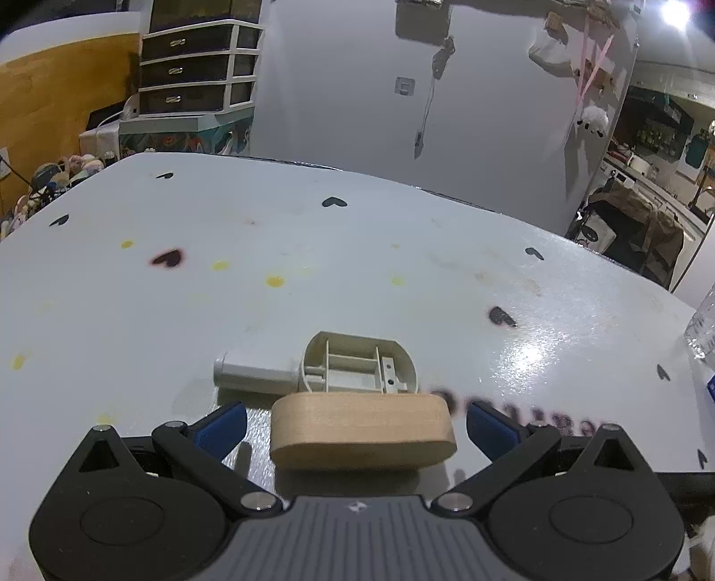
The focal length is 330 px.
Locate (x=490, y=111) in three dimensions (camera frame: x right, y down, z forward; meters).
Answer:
(0.390, -0.628, 0.772)

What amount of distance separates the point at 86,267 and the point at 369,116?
0.910m

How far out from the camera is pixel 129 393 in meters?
0.161

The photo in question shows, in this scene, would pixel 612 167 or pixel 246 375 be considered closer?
pixel 246 375

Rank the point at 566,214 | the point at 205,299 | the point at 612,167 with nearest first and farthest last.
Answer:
the point at 205,299, the point at 566,214, the point at 612,167

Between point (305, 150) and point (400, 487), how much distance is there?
1056 mm

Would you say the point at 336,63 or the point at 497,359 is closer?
the point at 497,359

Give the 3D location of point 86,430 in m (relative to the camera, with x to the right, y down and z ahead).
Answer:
(-0.153, 0.059, 0.136)

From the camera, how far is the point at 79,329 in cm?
18.2

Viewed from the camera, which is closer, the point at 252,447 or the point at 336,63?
the point at 252,447

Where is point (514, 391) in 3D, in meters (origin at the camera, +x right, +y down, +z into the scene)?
(0.110, 0.045, 0.212)

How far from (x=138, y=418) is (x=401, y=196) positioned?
387mm

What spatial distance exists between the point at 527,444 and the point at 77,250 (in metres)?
0.382

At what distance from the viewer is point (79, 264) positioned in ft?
0.749

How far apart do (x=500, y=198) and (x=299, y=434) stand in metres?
1.049

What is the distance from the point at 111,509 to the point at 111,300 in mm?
220

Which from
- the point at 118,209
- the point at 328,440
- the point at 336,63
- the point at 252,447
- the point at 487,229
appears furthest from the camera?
the point at 336,63

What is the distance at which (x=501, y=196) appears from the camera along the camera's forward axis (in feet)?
3.079

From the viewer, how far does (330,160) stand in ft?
3.200

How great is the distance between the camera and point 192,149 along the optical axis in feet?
2.357

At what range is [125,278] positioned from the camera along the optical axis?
0.227 meters

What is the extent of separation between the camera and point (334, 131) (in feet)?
3.003

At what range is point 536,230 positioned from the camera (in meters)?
0.435
